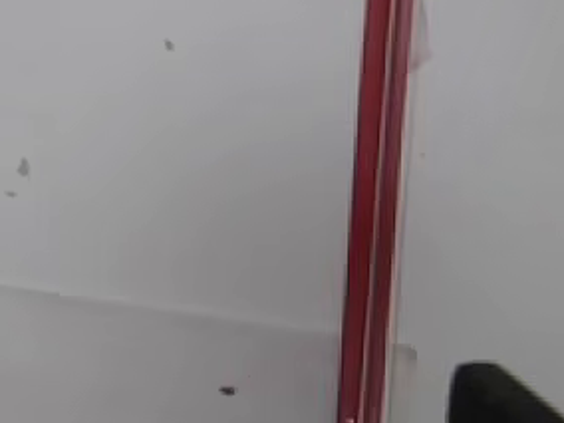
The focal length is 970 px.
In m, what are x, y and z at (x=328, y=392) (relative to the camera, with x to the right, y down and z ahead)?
(0.011, 0.043, 0.233)

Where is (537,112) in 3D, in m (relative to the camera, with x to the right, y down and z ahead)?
(0.057, -0.023, 0.225)

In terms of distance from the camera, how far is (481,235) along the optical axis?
0.750 ft

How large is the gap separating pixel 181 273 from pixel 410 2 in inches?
3.23

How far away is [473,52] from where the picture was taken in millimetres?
224

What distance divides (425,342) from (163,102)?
0.083 meters

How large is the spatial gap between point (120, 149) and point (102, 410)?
0.063 metres

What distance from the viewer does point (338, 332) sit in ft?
0.759

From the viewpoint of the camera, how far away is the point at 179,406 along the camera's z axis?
0.234 metres

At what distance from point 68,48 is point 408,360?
108mm

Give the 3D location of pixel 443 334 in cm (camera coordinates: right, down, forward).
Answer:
(3.7, 2.8, 23.1)

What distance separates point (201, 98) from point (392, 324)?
0.227ft

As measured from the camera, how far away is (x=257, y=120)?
0.226 m

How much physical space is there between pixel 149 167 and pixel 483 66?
8.0 centimetres

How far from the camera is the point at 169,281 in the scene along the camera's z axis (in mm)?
231

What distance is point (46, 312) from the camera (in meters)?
0.232

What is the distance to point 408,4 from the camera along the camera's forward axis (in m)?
0.223

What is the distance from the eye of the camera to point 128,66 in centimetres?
22.5
